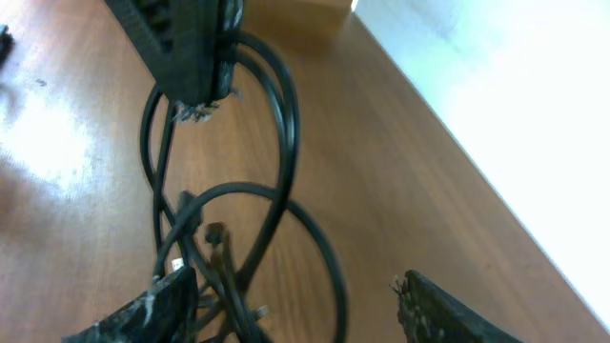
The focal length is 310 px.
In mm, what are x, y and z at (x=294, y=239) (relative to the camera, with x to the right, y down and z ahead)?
(-9, 81, 369)

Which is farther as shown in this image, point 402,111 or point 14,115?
point 402,111

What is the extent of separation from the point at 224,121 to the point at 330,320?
0.315 m

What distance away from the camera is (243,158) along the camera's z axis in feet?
1.423

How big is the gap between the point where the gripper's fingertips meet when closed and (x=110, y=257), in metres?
0.286

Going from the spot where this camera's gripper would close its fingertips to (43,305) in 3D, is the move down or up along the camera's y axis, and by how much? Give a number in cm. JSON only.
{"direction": "down", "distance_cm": 8.1}

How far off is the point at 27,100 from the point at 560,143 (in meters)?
0.741

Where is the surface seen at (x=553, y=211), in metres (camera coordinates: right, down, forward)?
(0.373, 0.059, 0.455)

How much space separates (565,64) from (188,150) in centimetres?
54.4

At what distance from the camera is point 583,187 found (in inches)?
16.54

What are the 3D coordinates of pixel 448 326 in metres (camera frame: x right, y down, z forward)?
(0.031, 0.033, 0.066)

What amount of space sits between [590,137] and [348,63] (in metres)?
0.456

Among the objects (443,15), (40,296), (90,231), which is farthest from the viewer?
(443,15)

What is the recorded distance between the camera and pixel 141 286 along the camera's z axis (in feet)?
0.963

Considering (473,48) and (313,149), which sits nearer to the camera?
(313,149)

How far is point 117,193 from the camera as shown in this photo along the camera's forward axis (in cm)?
35.0

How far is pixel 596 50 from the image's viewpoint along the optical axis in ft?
1.330

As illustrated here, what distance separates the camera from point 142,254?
0.313 m

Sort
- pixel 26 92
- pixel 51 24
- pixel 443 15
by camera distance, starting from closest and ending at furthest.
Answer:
1. pixel 26 92
2. pixel 51 24
3. pixel 443 15

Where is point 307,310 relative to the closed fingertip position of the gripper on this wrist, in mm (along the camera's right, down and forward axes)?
(5, 108, 223)

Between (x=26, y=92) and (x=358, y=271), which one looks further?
(x=26, y=92)

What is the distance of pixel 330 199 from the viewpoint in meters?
0.424

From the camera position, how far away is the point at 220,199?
38.1 centimetres

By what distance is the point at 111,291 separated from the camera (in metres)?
0.284

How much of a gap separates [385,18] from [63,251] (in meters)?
0.828

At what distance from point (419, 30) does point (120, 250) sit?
0.713m

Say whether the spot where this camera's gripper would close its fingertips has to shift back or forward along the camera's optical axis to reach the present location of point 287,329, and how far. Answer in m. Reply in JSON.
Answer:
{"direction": "forward", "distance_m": 0.206}
